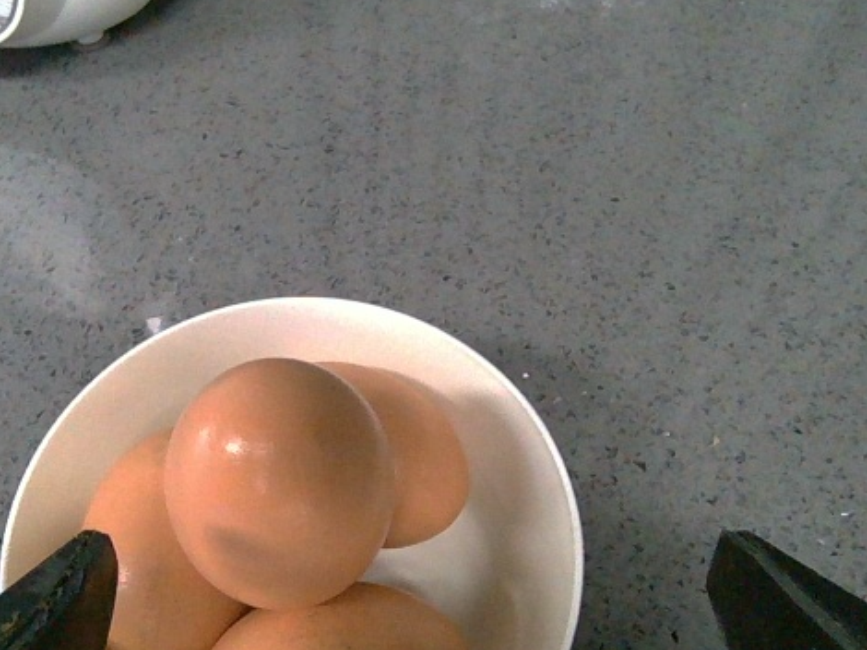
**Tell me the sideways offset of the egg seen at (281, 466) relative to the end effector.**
Left 1.7 cm

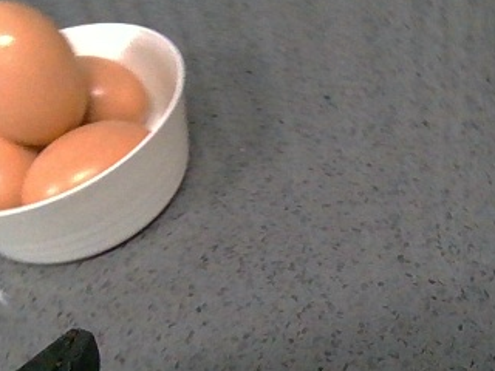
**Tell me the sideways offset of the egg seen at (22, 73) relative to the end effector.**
Left 10.4 cm

